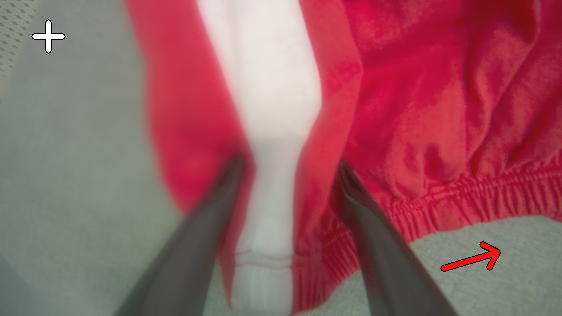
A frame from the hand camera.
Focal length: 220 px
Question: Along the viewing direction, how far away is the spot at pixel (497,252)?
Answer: Looks like 3.8 inches.

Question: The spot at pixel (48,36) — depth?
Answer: I'd estimate 3.5 inches.

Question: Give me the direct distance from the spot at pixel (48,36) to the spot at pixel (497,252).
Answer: They're about 9.0 inches apart.

